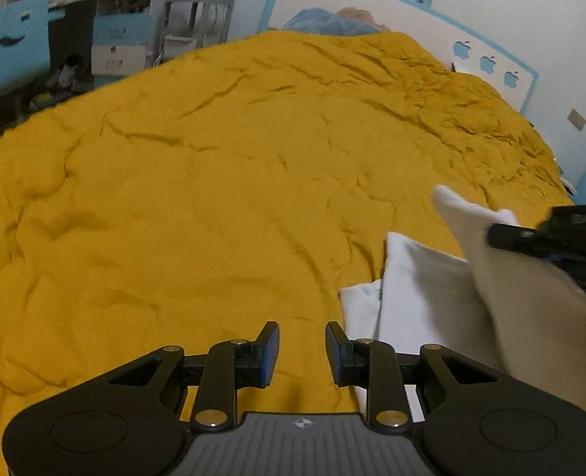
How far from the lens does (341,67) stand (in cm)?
86.7

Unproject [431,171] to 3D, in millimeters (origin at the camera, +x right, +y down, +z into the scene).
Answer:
(261, -130, 530)

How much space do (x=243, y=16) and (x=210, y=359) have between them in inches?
70.37

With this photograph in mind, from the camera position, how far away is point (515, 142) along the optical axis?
0.902 m

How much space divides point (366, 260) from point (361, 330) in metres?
0.094

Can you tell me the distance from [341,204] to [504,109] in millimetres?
1157

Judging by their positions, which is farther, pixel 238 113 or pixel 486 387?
pixel 238 113

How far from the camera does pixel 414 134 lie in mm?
670

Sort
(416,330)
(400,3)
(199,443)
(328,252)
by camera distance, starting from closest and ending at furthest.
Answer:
(199,443)
(416,330)
(328,252)
(400,3)

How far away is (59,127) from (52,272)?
10.30 inches

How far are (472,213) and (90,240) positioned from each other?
1.119ft

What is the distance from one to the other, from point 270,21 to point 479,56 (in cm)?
111.3

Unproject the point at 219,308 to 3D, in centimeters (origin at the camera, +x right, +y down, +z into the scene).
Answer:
(-5.6, 5.3, 22.4)

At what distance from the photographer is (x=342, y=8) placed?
123.1cm

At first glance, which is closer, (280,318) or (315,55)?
(280,318)

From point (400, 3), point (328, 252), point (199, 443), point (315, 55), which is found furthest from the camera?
point (400, 3)

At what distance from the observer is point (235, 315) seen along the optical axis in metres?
0.223

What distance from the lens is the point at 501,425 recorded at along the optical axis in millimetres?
45

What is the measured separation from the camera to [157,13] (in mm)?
1089

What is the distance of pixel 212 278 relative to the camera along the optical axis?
0.241 m

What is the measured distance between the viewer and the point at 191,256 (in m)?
0.253

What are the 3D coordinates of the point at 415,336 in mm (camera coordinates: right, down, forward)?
(108, 85, 244)
